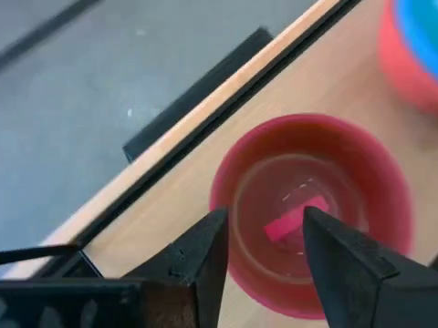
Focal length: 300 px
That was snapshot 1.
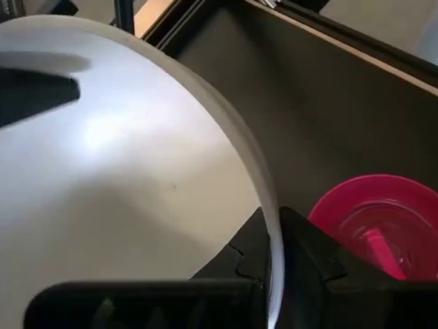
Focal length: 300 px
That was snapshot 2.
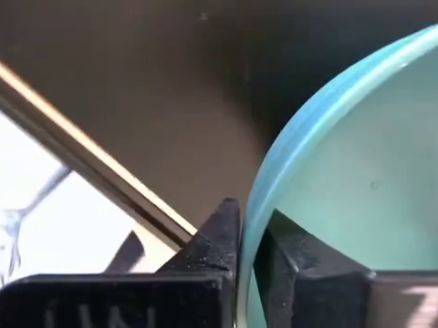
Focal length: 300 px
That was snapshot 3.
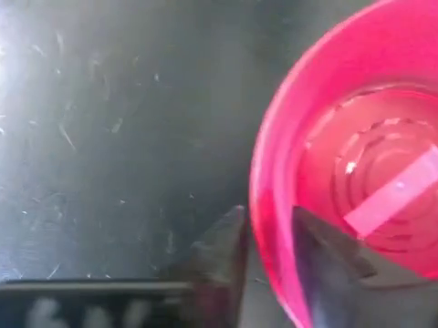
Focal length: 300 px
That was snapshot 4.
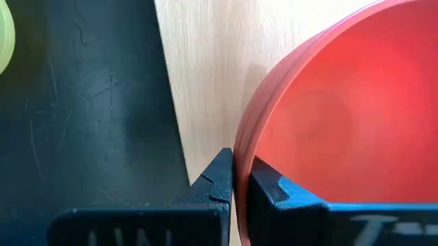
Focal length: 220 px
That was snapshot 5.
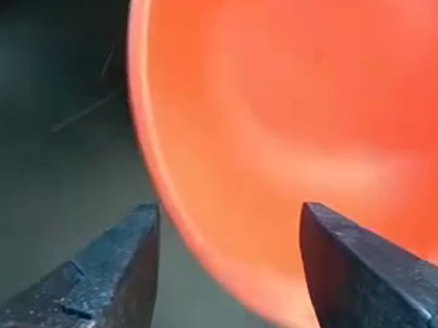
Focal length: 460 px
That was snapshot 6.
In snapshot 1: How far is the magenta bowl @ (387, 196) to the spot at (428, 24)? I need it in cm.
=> Looks like 10.3 centimeters.
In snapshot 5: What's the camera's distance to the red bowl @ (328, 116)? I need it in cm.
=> The depth is 13.7 centimeters.
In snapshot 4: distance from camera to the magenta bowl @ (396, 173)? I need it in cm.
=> 11.8 centimeters.
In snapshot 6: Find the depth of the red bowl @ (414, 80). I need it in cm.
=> Depth: 17.5 centimeters.
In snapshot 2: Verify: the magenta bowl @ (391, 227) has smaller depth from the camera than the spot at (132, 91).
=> No
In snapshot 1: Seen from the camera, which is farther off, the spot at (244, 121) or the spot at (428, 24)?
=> The more distant is the spot at (244, 121).
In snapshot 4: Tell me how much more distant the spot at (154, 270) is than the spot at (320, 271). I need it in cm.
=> The spot at (154, 270) is farther by 6.6 centimeters.
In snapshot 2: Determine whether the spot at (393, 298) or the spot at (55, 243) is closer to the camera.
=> The spot at (393, 298) is in front.
